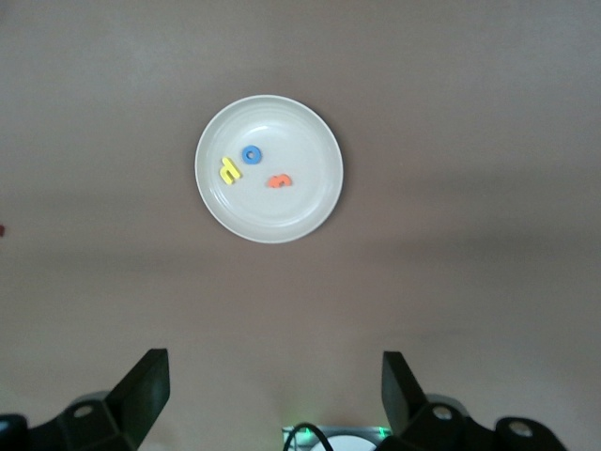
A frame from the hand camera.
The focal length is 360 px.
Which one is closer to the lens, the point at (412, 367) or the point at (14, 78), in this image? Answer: The point at (14, 78) is nearer.
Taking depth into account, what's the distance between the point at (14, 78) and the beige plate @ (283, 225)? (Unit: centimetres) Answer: Approximately 41.6 centimeters.
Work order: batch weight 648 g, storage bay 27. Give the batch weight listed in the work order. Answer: The batch weight listed is 648 g.
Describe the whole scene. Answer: A round, pale plate sits on a plain greyish-brown surface with three small colourful letter-shaped pieces on it, one blue, one yellow and one orange-red. Two black gripper fingers reach in from the bottom corners, and between them at the bottom edge is part of a pale round object with a black cable-like loop and some green light. A tiny bit of something red shows at the left edge.
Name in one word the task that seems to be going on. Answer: Sorting
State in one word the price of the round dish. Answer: Unknown
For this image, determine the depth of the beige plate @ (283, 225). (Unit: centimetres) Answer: Close to 52.6 centimeters.
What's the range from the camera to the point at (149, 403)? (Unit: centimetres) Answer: The point at (149, 403) sits about 13.0 centimeters away.
